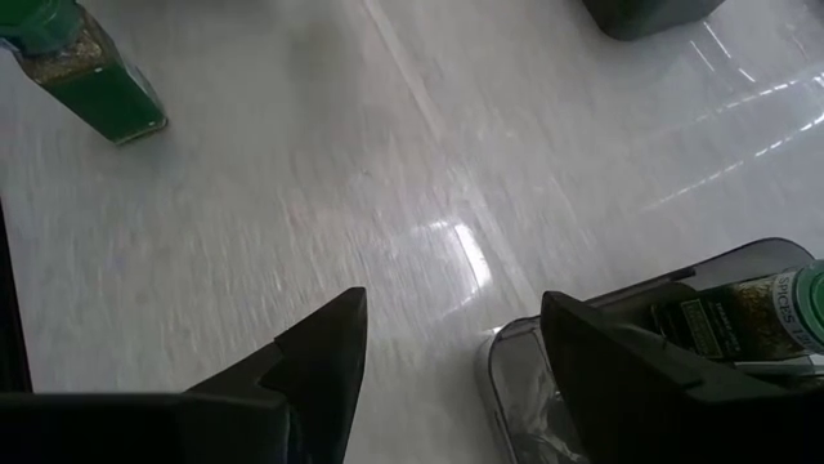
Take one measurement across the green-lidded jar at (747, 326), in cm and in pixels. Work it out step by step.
Real span ≈ 4.0 cm
Edge pixels: (736, 283), (756, 359)
Span in the image = √((756 - 736)² + (359 - 283)²) = 79 px
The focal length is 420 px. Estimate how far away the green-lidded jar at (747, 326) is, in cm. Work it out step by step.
Distance from the camera = focal length × real span / span in the image = 420 × 4.0 / 79 = 21.3 cm
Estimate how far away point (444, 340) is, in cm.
28.6
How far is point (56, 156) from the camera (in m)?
0.317
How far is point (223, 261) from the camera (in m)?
0.297
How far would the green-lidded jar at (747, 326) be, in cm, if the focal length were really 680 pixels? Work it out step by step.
Distance from the camera = focal length × real span / span in the image = 680 × 4.0 / 79 = 34.4 cm
